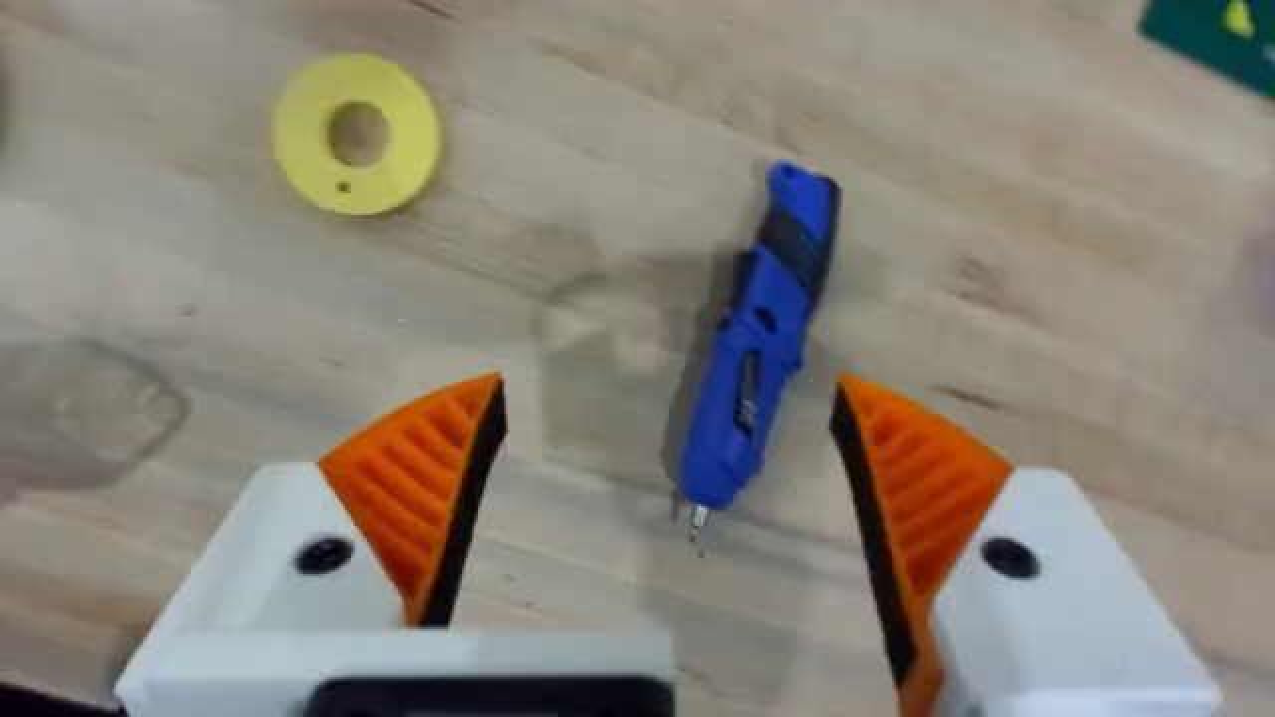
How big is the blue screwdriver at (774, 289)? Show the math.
Actual size ≈ 19.6 cm
Edges: (713, 508), (808, 172)
Size in the image = sqrt((808 - 713)^2 + (508 - 172)^2) = 349 px
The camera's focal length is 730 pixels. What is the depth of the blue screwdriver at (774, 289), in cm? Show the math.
Depth = focal length * actual size / size in the image = 730 * 19.6 / 349 = 41.0 cm
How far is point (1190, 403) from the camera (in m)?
0.472
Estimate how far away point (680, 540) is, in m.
0.454
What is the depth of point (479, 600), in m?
0.446
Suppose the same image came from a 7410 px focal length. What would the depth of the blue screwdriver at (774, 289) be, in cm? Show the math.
Depth = focal length * actual size / size in the image = 7410 * 19.6 / 349 = 416.1 cm
